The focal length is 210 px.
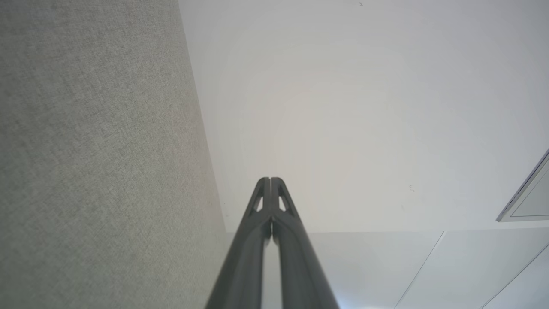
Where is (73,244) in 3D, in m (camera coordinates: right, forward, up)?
(-0.137, 0.134, -0.056)

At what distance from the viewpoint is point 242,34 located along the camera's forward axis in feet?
1.607

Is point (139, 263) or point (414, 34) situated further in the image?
point (414, 34)

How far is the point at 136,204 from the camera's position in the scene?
0.195m

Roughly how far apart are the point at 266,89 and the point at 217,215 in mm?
341

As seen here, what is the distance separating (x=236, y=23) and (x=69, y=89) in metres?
0.441

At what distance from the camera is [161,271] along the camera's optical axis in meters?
0.232

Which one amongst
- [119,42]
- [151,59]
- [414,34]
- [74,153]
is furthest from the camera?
[414,34]

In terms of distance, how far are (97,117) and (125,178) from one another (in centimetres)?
5.6

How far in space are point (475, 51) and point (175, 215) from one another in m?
0.708

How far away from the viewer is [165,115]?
25.6 centimetres

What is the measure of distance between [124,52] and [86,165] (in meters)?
0.111

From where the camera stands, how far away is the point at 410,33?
0.459m

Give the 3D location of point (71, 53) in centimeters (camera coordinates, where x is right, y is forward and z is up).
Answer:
(-14.0, 13.5, 7.5)

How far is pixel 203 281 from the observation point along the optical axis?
0.359 metres

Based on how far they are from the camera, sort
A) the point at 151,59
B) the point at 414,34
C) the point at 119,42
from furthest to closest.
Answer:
the point at 414,34 → the point at 151,59 → the point at 119,42

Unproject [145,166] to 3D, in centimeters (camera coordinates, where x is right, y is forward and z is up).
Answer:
(-13.3, 21.1, -0.5)

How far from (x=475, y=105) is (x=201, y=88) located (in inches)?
28.49

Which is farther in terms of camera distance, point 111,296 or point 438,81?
point 438,81

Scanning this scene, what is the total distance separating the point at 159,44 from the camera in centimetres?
24.9

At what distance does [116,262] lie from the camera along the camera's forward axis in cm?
17.0

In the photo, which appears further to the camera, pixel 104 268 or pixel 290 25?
pixel 290 25

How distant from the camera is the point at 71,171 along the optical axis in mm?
135
